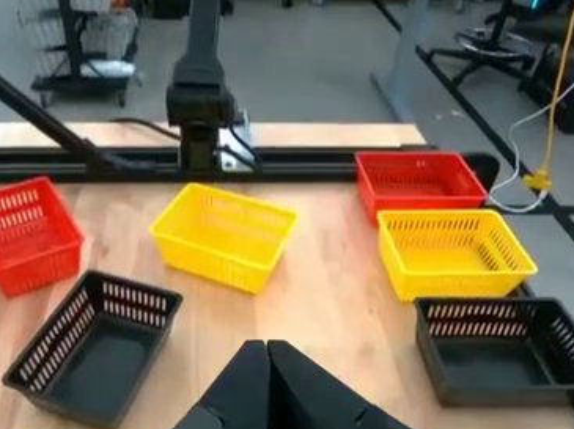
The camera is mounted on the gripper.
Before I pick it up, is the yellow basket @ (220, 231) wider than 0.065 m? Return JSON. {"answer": true}
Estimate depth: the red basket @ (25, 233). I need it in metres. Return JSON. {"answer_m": 0.655}
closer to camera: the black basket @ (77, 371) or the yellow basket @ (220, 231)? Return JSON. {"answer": "black basket"}
